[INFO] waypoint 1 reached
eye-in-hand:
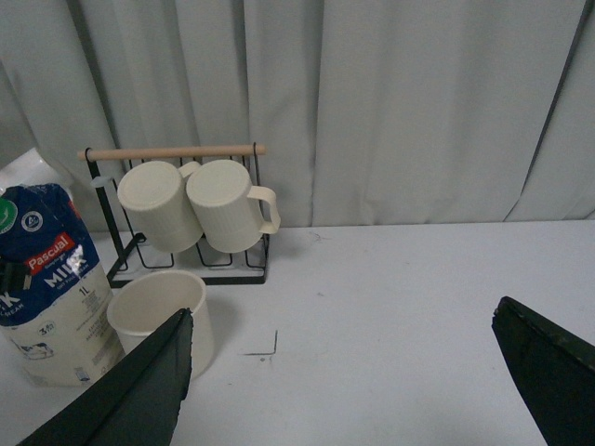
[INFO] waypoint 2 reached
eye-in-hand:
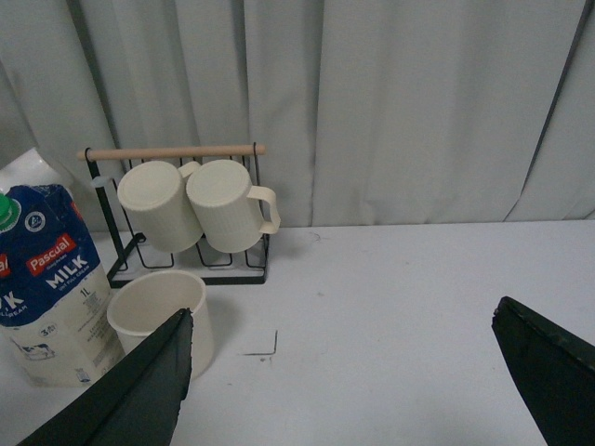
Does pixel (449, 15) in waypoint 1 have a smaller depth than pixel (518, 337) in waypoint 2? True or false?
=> False.
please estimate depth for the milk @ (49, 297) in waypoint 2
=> 0.310 metres.
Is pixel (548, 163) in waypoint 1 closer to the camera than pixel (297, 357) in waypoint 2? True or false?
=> False.
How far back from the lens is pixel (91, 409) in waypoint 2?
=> 0.065 metres.
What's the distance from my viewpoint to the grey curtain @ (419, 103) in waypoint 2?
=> 0.514 metres.
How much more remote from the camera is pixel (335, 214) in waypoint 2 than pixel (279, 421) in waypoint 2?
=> 0.286 metres.
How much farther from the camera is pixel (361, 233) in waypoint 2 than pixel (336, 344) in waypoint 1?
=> 0.205 metres.
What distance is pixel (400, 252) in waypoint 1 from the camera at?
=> 0.575 metres.
